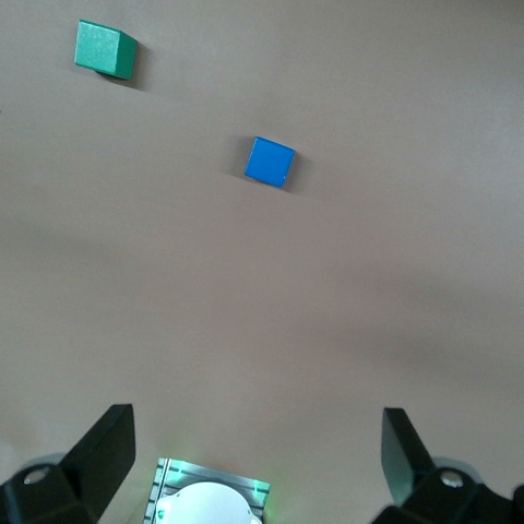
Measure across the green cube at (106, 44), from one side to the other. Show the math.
Actual size ≈ 4.8 cm
Opposite edges: (99, 71), (111, 29)
Size in the image = √((111 − 99)² + (71 − 29)²) = 44 px
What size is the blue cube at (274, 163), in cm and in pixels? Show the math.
Actual size ≈ 5.0 cm
Opposite edges: (250, 155), (288, 169)
Size in the image = √((288 − 250)² + (169 − 155)²) = 40 px
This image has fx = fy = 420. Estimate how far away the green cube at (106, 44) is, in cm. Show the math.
Distance from the camera = focal length × actual size ÷ size in the image = 420 × 4.8 ÷ 44 = 45.8 cm
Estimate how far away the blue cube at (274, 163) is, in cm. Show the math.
Distance from the camera = focal length × actual size ÷ size in the image = 420 × 5.0 ÷ 40 = 52.5 cm
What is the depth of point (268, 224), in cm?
59.5
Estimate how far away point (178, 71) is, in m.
0.54
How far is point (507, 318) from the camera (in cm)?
63.5
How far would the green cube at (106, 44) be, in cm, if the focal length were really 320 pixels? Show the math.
Distance from the camera = focal length × actual size ÷ size in the image = 320 × 4.8 ÷ 44 = 34.9 cm
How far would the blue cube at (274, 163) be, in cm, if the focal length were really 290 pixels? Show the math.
Distance from the camera = focal length × actual size ÷ size in the image = 290 × 5.0 ÷ 40 = 36.2 cm
